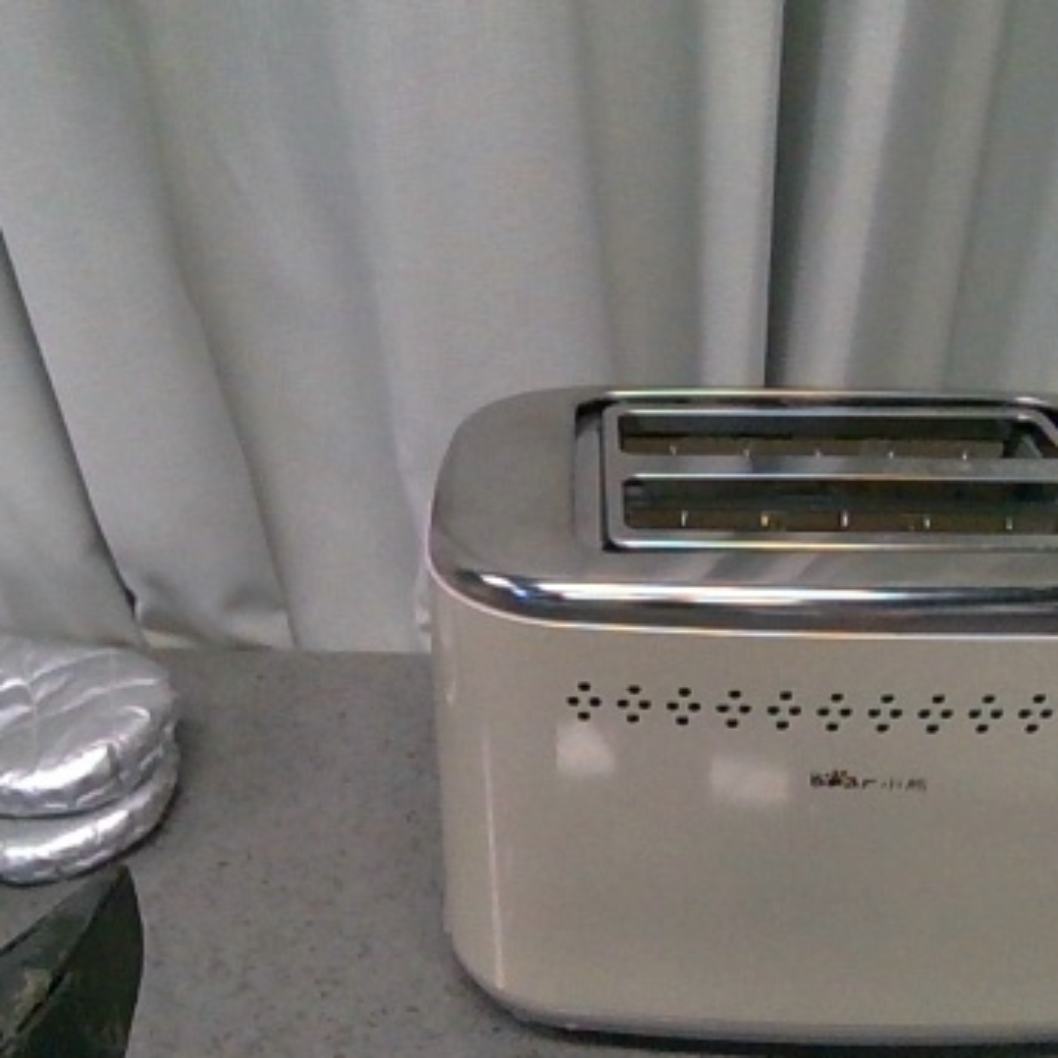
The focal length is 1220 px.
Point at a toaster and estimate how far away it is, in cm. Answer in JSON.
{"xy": [845, 701], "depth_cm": 32.1}
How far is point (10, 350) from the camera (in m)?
0.539
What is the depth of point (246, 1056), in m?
0.403
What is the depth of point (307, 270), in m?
0.562
